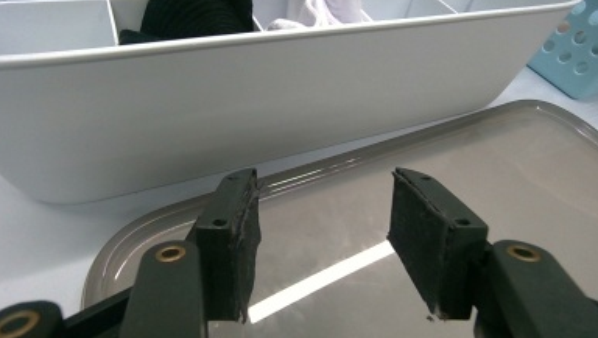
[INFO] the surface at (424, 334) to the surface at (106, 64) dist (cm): 14.9
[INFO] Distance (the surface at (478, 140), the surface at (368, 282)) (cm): 13.0
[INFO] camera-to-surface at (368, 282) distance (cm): 14.5
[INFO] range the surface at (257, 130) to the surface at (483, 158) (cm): 14.3
